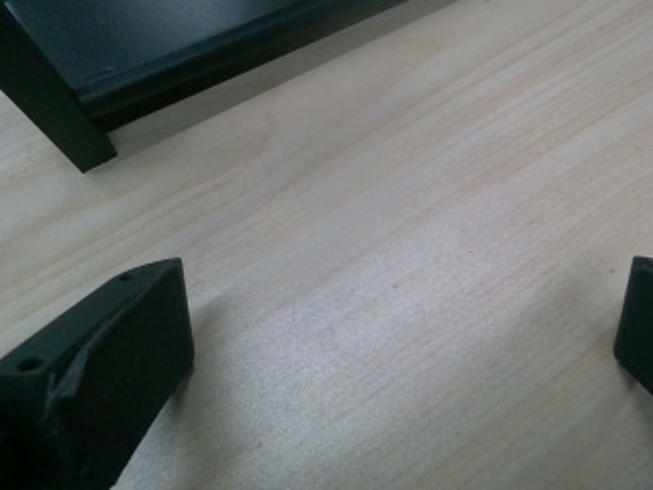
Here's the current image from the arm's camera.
Camera distance of pixel (7, 109)? Use m. Answer in JSON.
=> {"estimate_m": 0.138}
How much distance lies between pixel (252, 339) and pixel (388, 82), point to point? Use m. Answer in JSON.
=> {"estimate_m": 0.086}
Pixel (388, 82) — depth? Use m. Answer in JSON.
=> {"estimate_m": 0.134}
Can you tell me whether pixel (252, 339) or pixel (58, 344) is closer to the camera? Answer in JSON.
=> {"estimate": "pixel (58, 344)"}
